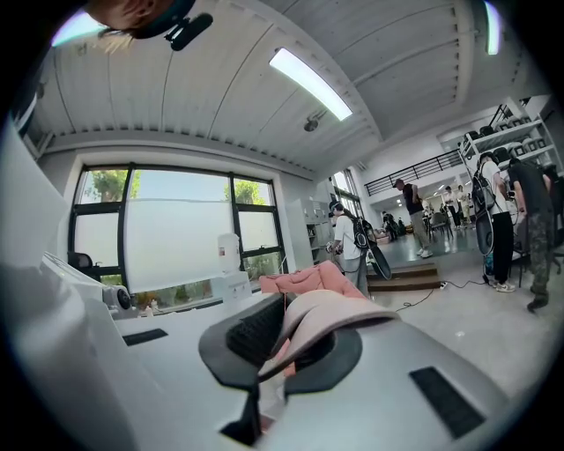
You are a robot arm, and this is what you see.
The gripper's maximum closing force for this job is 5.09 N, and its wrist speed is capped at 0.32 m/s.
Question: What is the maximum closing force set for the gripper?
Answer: The maximum closing force is 5.09 N.

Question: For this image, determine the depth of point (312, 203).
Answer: 8.4 ft

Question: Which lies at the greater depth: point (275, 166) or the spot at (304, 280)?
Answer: point (275, 166)

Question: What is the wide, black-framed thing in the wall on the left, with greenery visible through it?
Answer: It is a window.

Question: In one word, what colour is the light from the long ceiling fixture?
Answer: White

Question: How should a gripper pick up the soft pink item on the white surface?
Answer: Gently, with a light grip

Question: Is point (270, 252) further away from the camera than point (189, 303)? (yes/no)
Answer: yes

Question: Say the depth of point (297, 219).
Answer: 8.0 ft

